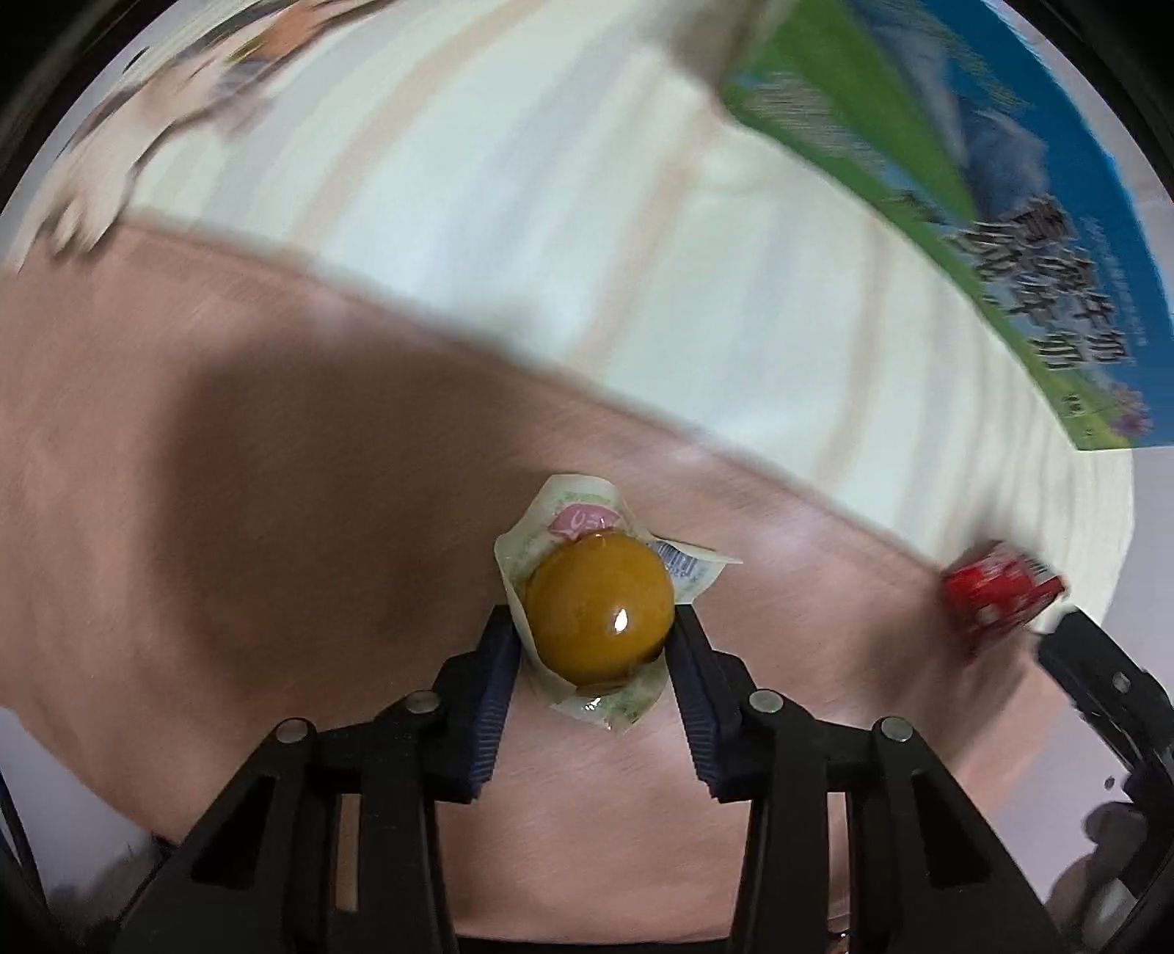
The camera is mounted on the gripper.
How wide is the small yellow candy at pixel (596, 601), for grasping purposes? around 0.035 meters
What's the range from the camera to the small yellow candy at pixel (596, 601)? around 0.098 meters
